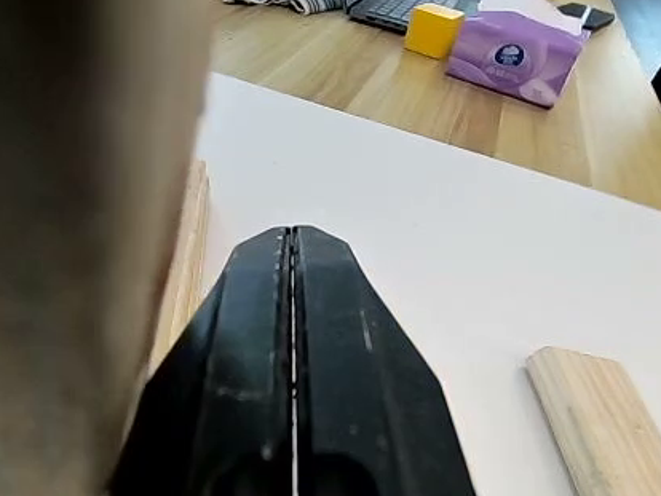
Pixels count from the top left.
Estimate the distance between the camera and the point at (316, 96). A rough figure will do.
I'd estimate 480 millimeters.

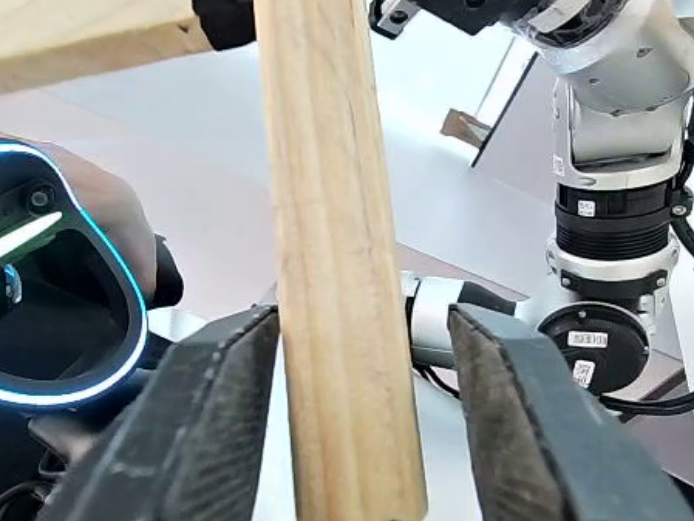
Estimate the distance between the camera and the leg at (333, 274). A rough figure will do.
I'd estimate 91 millimeters.

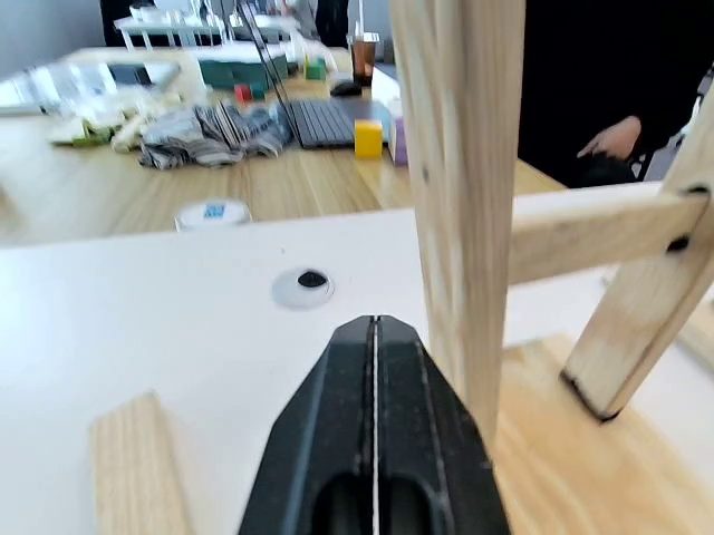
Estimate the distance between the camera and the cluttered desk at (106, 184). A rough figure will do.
I'd estimate 472 millimeters.

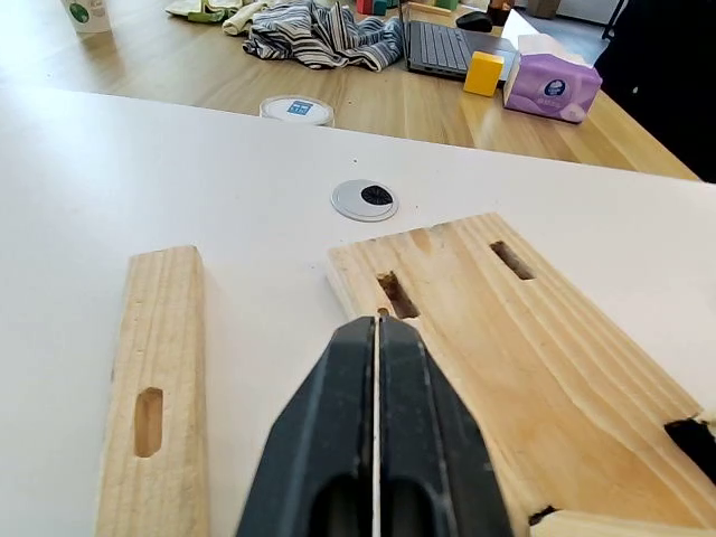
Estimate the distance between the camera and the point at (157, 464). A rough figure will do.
I'd estimate 134 millimeters.

